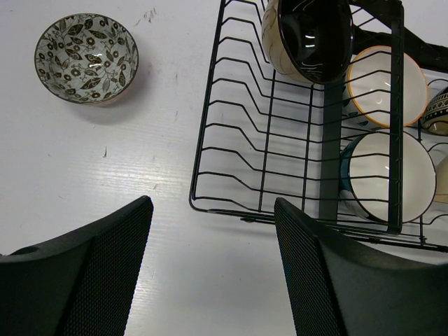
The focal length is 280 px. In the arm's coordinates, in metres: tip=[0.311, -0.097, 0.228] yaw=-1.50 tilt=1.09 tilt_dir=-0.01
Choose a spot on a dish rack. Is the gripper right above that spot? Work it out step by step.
Dish rack: at (274, 133)
Going straight down, the gripper lands at: (199, 210)
Offset right in the image ≈ 0.113 m
Offset up in the image ≈ 0.119 m
Image right, in the arm's axes = (cos(yaw), sin(yaw)) = (cos(-1.50), sin(-1.50)) = (0.071, -0.997)
Image up, in the arm's axes = (-sin(yaw), cos(yaw)) = (0.997, 0.071)
Move = offset right × image right + offset up × image up = 0.113 × (0.071, -0.997) + 0.119 × (0.997, 0.071) = (0.127, -0.104) m
Goal = tip + move = (0.311, -0.097) + (0.127, -0.104) = (0.438, -0.201) m
Distance to move = √(0.127² + (-0.104)²) = 0.164 m
Lined up (within 0.02 m)? 0.164 ≥ 0.02, so no
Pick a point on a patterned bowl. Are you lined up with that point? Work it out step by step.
Patterned bowl: at (86, 55)
Going straight down, the gripper lands at: (199, 210)
Offset right in the image ≈ -0.151 m
Offset up in the image ≈ 0.207 m
Image right, in the arm's axes = (cos(yaw), sin(yaw)) = (cos(-1.50), sin(-1.50)) = (0.071, -0.997)
Image up, in the arm's axes = (-sin(yaw), cos(yaw)) = (0.997, 0.071)
Move = offset right × image right + offset up × image up = -0.151 × (0.071, -0.997) + 0.207 × (0.997, 0.071) = (0.196, 0.165) m
Goal = tip + move = (0.311, -0.097) + (0.196, 0.165) = (0.507, 0.068) m
Distance to move = √(0.196² + 0.165²) = 0.256 m
Lined up (within 0.02 m)? 0.256 ≥ 0.02, so no
